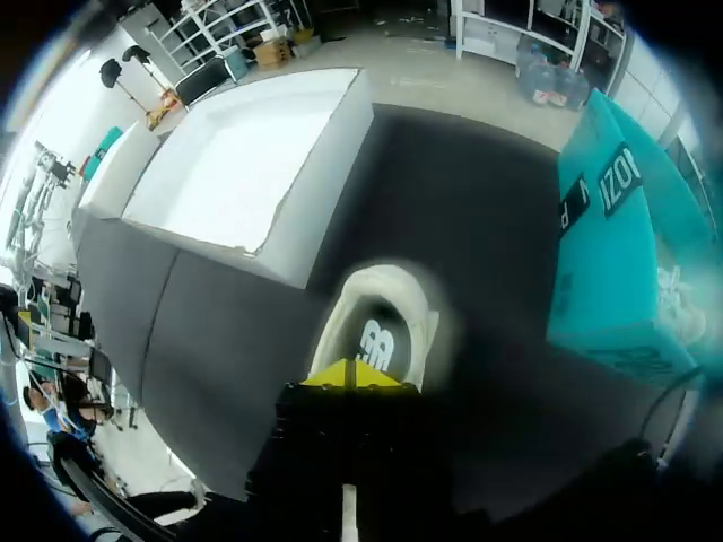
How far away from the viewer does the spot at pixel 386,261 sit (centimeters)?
25.6
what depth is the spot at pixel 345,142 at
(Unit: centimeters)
25.9
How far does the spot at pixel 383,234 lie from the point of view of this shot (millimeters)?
264
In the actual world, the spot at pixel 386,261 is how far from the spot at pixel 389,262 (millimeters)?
3
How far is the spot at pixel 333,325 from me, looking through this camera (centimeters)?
15.8
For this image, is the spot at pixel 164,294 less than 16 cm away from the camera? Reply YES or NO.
NO
